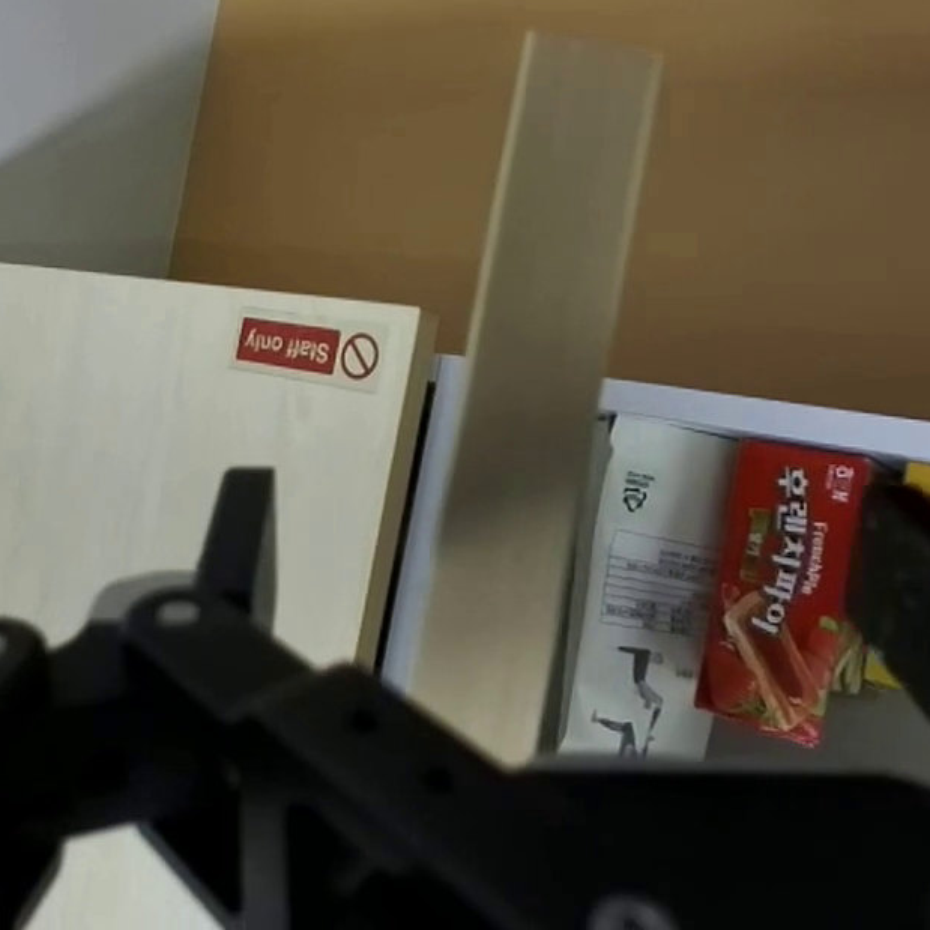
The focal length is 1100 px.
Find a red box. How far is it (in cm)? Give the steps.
Position in the image: (774, 631)
Opposite edges: (758, 729), (807, 448)
Apparent size = sqrt((807 - 758)^2 + (729 - 448)^2) = 285 px
True size ≈ 12.8 cm
Distance = focal length * true size / apparent size = 1100 * 12.8 / 285 = 49.4 cm
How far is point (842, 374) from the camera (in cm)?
72.4
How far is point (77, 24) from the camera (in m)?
0.986
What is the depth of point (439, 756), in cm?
8.9
